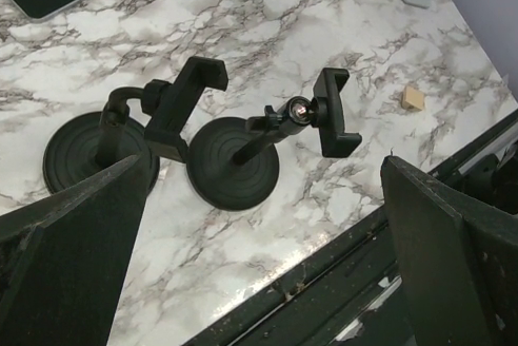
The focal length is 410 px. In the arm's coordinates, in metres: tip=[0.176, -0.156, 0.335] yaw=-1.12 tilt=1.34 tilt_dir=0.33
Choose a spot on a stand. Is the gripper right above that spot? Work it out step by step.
Stand: pixel (233, 160)
Going straight down, the gripper lands at: (140, 256)
Error right in the image ≈ 0.088 m
Error up in the image ≈ 0.105 m
Image right, in the arm's axes = (cos(yaw), sin(yaw)) = (cos(-1.12), sin(-1.12)) = (0.436, -0.900)
Image up, in the arm's axes = (-sin(yaw), cos(yaw)) = (0.900, 0.436)
Move = error right * image right + error up * image up = 0.088 * (0.436, -0.900) + 0.105 * (0.900, 0.436) = (0.133, -0.033) m
Target = tip + move = (0.176, -0.156) + (0.133, -0.033) = (0.309, -0.189) m
Length of the move = sqrt(0.133^2 + (-0.033)^2) = 0.137 m
Lined up (within 0.02 m)? 0.137 >= 0.02, so no
